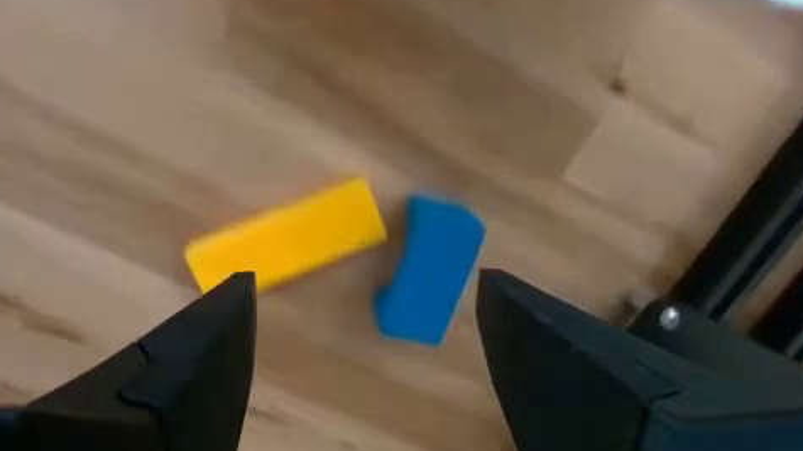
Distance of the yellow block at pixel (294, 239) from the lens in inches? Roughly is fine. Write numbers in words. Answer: ten inches
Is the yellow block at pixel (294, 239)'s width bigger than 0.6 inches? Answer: yes
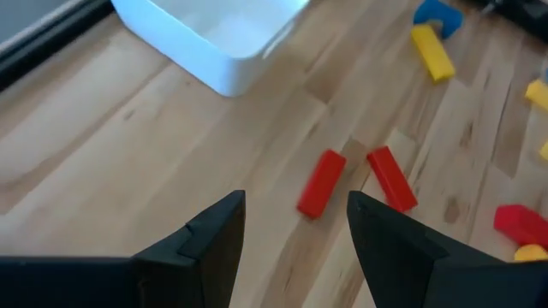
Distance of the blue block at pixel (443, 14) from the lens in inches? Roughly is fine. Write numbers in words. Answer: sixteen inches
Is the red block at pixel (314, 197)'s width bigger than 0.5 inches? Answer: yes
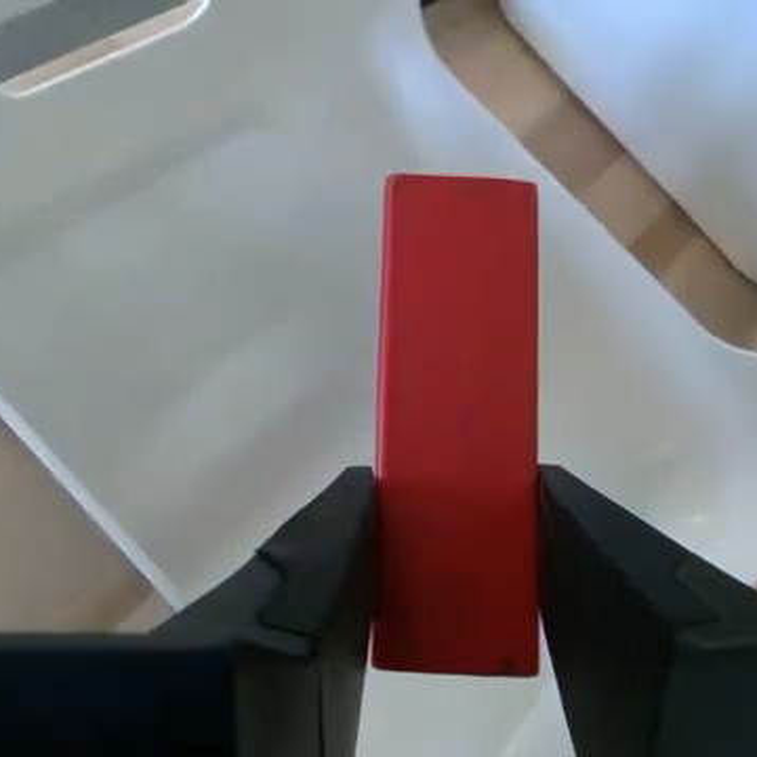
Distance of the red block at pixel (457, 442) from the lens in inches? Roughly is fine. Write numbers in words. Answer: four inches
